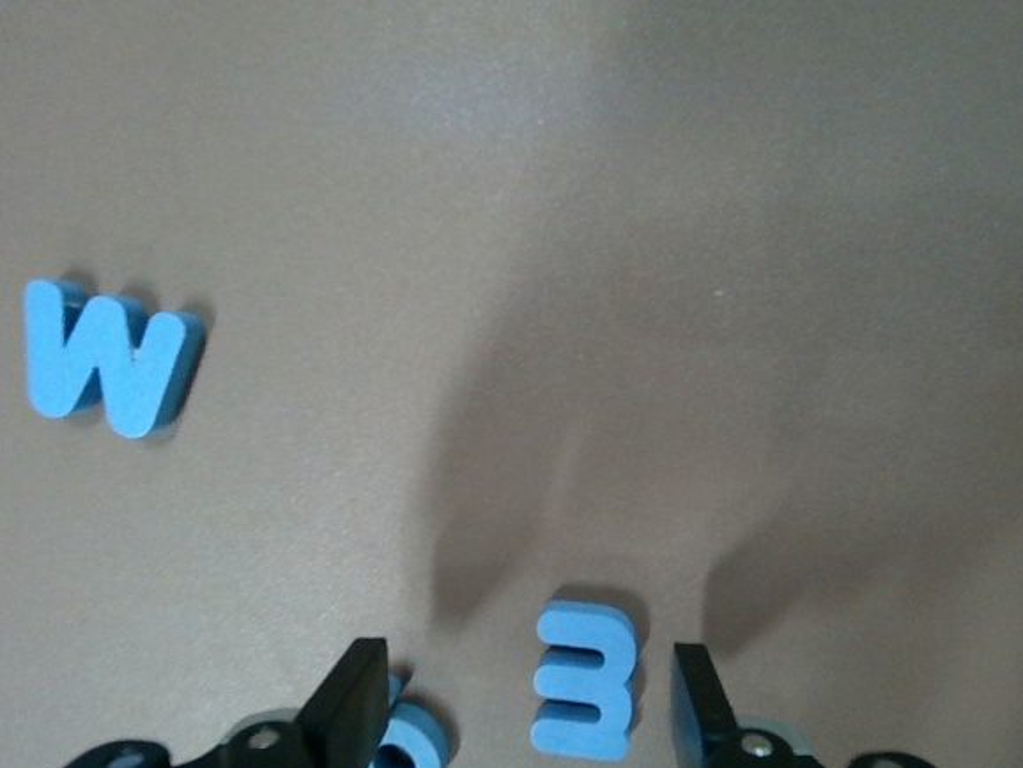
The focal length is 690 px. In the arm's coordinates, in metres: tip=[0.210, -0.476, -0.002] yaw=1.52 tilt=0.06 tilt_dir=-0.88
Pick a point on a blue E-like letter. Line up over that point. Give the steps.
Blue E-like letter: at (584, 706)
Spot straight below the gripper: (528, 691)
Error right in the picture ≈ 0.013 m
Error up in the picture ≈ -0.006 m
Picture right, in the arm's axes = (cos(yaw), sin(yaw)) = (cos(1.52), sin(1.52)) = (0.051, 0.999)
Picture up, in the arm's axes = (-sin(yaw), cos(yaw)) = (-0.999, 0.051)
Move = error right * picture right + error up * picture up = 0.013 * (0.051, 0.999) + (-0.006) * (-0.999, 0.051) = (0.007, 0.013) m
Target = tip + move = (0.210, -0.476) + (0.007, 0.013) = (0.217, -0.463) m
Length of the move = sqrt(0.007^2 + 0.013^2) = 0.015 m
Already lined up (within 0.02 m)? 0.015 < 0.02, so yes
